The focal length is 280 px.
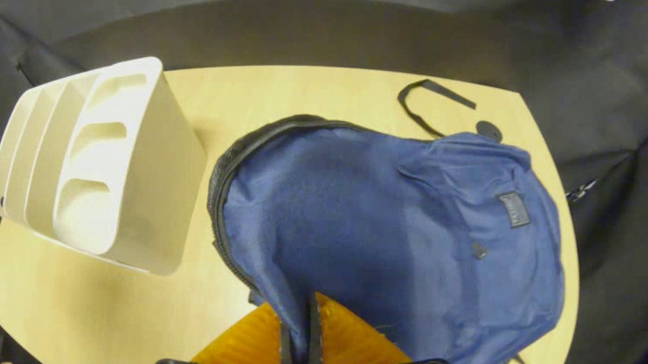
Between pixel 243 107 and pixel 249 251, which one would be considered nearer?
pixel 249 251

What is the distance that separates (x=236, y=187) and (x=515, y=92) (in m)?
0.651

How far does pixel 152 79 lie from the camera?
23.4 centimetres

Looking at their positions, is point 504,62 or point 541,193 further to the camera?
point 504,62

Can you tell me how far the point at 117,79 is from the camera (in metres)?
0.237

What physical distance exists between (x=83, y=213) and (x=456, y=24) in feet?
1.948

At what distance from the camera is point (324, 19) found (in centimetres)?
39.7

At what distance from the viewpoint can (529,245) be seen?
0.278 meters

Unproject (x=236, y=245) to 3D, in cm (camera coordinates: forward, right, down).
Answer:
(13.4, -4.4, 3.7)

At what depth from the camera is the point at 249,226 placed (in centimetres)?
13.6

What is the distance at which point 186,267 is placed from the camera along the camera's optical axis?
0.318m

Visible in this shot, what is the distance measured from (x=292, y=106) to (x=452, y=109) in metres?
0.294

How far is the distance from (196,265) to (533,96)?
74.8 cm

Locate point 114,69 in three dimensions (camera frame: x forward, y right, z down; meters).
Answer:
(0.238, -0.248, -0.154)

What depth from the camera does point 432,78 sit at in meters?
0.510

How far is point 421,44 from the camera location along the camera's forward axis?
1.392 ft

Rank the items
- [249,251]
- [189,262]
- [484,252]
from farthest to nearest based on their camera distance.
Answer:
[189,262] → [484,252] → [249,251]

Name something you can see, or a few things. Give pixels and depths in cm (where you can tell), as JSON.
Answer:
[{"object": "blue schoolbag", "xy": [405, 233]}, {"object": "wooden table", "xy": [93, 310], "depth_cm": 26.7}, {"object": "small black disc", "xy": [487, 130], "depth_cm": 44.3}, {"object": "white bookshelf", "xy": [102, 181], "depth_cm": 19.7}]
